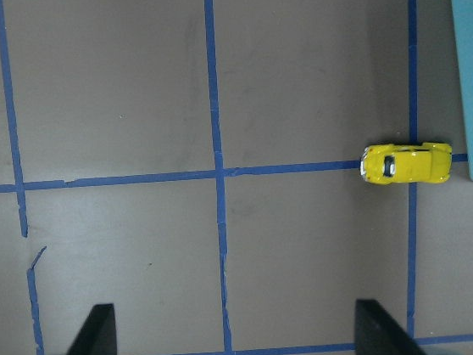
[request] does the gripper need to shift left to line up with the car seen at [385, 163]
[reply] no
[request] Which one, up or down in the camera frame, makes the tool point straight at the car seen at [385, 163]?
[reply] Up.
[request] how far is the car seen at [385, 163] in front of gripper along the direction its pointing
No need to be exact.
[reply] Approximately 293 millimeters.
